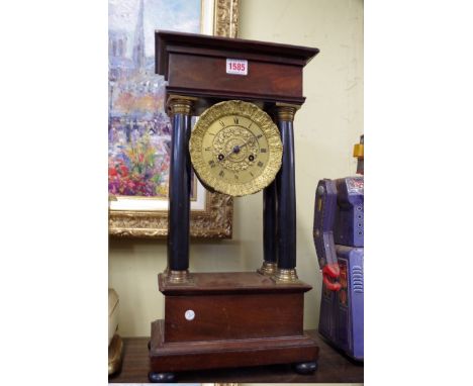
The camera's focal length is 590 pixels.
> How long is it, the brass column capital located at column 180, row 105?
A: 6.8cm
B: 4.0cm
B
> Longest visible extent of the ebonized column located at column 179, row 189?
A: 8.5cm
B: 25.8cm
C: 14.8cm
B
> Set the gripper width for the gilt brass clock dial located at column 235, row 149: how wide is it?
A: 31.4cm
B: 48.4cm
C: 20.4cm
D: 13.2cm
D
